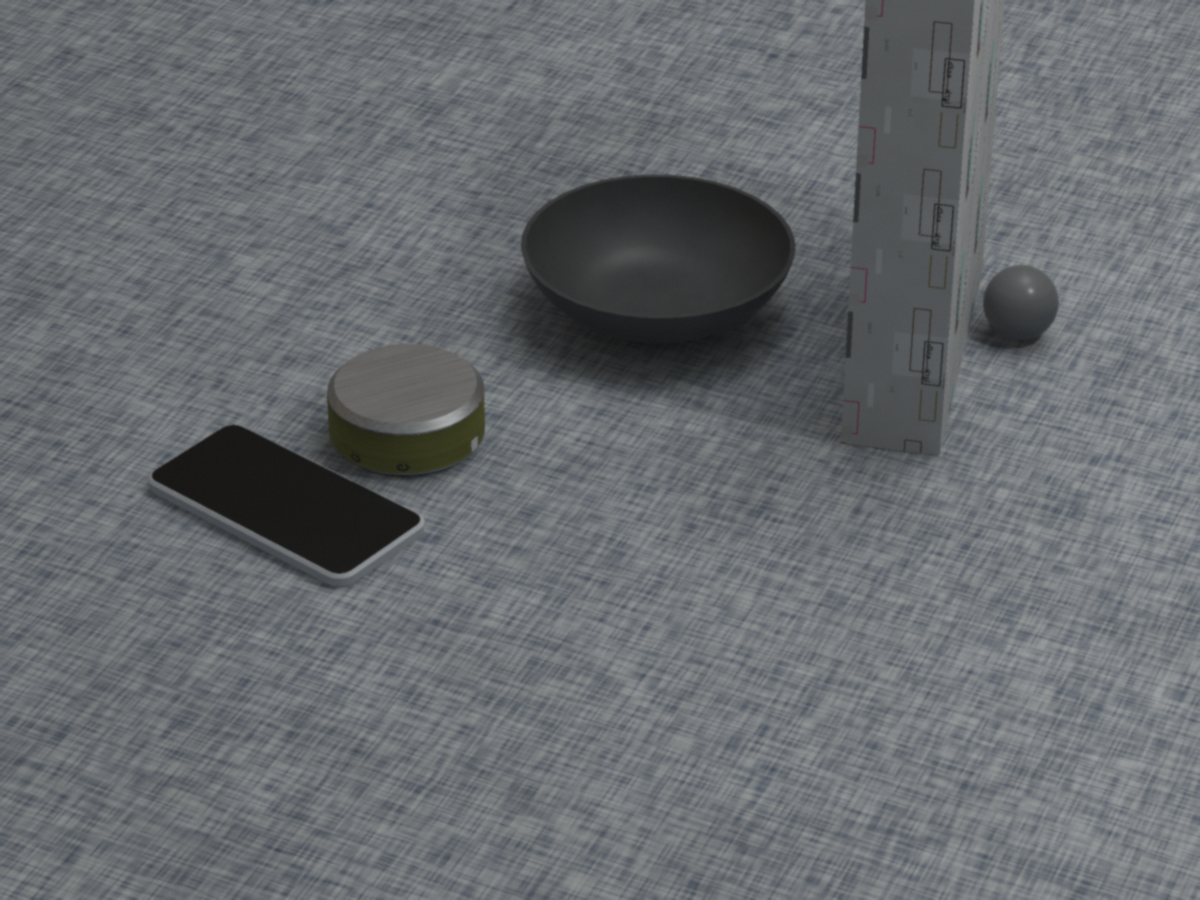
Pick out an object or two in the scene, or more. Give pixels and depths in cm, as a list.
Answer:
- bowl (658, 256): 194.4 cm
- can (406, 410): 176.0 cm

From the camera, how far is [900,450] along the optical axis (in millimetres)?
1791

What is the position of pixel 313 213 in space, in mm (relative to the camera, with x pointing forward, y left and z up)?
(1994, 173, 143)

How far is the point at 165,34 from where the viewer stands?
218.1cm

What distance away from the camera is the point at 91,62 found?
7.051ft

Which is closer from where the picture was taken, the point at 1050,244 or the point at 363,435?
the point at 363,435

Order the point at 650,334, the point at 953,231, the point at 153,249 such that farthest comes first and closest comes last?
the point at 153,249
the point at 650,334
the point at 953,231

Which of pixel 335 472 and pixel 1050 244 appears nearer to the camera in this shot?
pixel 335 472

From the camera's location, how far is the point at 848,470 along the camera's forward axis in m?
1.777

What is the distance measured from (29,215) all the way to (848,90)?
1.734ft

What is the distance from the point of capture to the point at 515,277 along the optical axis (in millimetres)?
1935

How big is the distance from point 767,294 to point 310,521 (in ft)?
0.993

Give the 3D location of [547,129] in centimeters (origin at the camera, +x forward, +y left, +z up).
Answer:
(207.9, 3.3, 20.2)

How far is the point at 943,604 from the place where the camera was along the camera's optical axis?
5.513 ft

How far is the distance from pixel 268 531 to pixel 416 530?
0.252 ft

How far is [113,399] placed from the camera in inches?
72.03

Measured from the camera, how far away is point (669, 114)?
6.876 feet

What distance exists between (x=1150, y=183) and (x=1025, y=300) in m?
0.215
